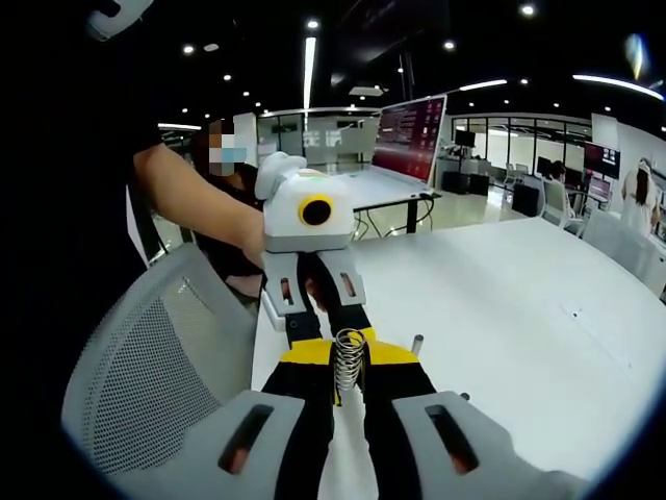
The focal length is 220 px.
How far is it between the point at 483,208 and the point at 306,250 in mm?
4399

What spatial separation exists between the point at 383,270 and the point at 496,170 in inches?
243.85

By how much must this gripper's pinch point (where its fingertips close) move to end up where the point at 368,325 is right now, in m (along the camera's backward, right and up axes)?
(-0.032, 0.016, 0.002)

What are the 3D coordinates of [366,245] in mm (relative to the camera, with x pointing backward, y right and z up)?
(-589, 65, 0)

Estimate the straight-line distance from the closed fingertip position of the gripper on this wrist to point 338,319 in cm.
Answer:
3.4

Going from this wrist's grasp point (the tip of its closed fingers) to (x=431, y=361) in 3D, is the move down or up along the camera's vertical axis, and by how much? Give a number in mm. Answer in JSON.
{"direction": "down", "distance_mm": 95}

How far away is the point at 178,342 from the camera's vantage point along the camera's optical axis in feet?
0.58

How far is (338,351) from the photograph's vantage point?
10.9 centimetres

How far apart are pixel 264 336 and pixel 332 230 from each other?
23.0 centimetres

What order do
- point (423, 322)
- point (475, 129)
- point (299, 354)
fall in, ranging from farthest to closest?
point (475, 129)
point (423, 322)
point (299, 354)

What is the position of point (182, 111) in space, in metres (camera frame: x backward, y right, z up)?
(-3.549, -3.871, 3.228)

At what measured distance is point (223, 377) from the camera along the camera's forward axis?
0.21 metres

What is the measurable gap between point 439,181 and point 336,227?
5.22m

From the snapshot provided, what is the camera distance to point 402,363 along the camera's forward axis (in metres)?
0.08

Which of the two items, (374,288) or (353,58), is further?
(353,58)

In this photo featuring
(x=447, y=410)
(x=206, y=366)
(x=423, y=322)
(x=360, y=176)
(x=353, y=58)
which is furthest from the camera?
(x=353, y=58)

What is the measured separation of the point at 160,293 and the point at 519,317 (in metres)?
0.54

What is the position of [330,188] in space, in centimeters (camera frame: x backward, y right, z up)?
(-16.2, -0.9, 4.3)

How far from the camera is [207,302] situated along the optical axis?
25.5 centimetres

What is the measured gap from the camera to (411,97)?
0.54 meters

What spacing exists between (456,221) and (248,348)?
3.33m

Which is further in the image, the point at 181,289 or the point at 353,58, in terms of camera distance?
the point at 353,58

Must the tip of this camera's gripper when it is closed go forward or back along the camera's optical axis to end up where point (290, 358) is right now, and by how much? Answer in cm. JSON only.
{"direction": "back", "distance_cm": 4.0}

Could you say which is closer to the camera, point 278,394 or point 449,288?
point 278,394

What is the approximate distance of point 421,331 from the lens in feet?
1.00

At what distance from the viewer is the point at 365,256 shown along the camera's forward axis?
1.734 feet

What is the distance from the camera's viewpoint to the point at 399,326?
32.0 cm
